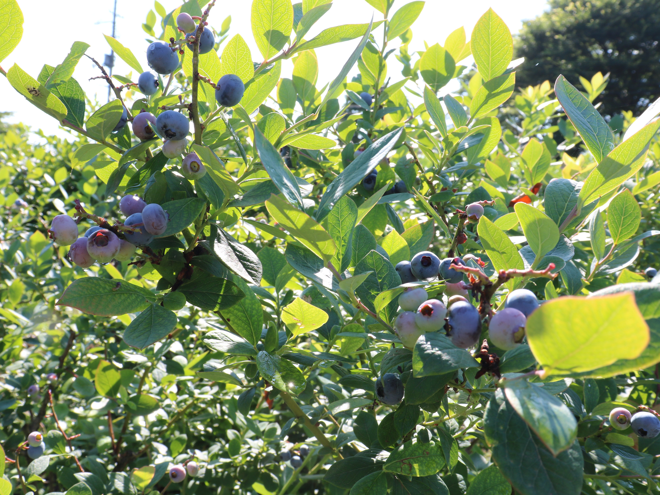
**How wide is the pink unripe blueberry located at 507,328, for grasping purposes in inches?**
0.5

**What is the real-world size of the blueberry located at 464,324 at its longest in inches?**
0.6

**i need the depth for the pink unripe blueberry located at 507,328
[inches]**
7.0

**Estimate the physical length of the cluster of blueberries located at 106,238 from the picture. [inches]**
1.9

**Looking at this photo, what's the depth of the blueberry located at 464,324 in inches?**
7.4

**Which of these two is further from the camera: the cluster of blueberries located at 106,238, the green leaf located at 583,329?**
cluster of blueberries

